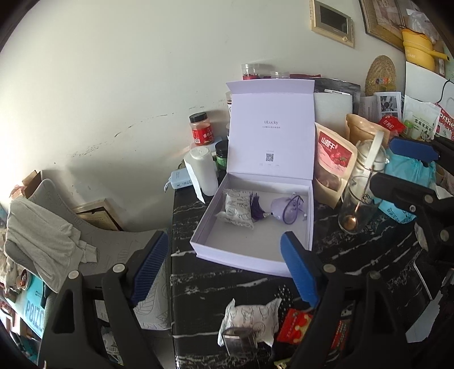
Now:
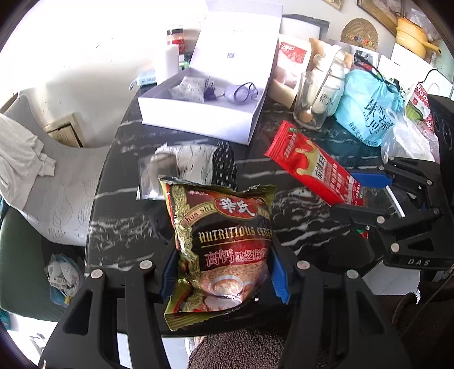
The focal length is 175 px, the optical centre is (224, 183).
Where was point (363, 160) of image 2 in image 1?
[398, 248]
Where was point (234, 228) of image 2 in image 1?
out of view
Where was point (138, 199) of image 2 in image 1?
[220, 345]
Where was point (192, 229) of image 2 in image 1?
out of view
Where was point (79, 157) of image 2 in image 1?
[121, 244]
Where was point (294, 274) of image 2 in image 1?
on the gripper
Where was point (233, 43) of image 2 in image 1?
[270, 140]
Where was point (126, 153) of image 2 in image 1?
[191, 295]
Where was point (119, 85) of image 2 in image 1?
[150, 174]
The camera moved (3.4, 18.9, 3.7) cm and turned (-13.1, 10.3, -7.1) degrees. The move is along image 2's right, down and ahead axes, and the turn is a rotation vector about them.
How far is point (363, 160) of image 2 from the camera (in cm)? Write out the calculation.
Match in image 1: (398, 248)
Lens distortion: too large to triangulate
Depth ≈ 29.7 cm
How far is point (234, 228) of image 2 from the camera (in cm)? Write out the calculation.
Match in image 1: out of view, so can't triangulate
Depth ≈ 9.1 cm
